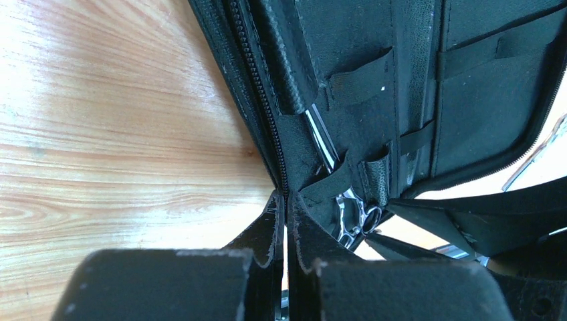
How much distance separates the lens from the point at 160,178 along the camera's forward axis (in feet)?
0.404

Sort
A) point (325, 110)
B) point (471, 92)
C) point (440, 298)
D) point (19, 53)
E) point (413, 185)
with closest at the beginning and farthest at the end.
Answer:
point (440, 298) < point (19, 53) < point (325, 110) < point (471, 92) < point (413, 185)

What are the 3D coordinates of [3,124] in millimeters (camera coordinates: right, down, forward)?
(-87, -12, 87)

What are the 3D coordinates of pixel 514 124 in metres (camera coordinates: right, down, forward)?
(0.186, -0.032, 0.235)

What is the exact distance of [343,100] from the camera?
0.150 metres

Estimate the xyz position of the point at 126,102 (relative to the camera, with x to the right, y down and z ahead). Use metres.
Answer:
(-0.058, -0.022, 0.102)

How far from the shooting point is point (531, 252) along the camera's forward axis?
0.522 ft

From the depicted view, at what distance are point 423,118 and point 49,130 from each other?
199 millimetres

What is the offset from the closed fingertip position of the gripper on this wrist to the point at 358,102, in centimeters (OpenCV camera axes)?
(3.9, -5.0, 0.6)

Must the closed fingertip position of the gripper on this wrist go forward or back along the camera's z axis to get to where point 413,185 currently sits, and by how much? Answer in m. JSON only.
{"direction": "forward", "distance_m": 0.086}

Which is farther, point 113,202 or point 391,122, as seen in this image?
point 391,122

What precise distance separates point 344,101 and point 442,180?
142mm

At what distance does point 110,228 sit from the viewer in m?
0.122

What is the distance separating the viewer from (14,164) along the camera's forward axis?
3.67 inches

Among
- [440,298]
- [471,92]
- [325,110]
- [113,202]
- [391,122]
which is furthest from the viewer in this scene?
[471,92]

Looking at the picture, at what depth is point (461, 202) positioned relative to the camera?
0.600 ft

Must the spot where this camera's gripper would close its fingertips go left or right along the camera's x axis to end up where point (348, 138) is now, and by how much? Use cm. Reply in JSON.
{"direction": "right", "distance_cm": 3.5}

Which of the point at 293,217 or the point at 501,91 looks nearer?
the point at 293,217

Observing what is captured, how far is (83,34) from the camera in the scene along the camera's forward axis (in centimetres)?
8.7

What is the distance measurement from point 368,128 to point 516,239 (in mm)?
107

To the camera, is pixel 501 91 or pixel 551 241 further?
pixel 501 91

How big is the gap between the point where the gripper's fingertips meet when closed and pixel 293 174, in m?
0.012

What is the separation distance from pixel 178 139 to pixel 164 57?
1.28 inches

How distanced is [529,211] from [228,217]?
0.158 meters

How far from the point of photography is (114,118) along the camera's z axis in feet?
0.336

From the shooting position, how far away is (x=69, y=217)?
0.363 ft

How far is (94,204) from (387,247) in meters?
0.170
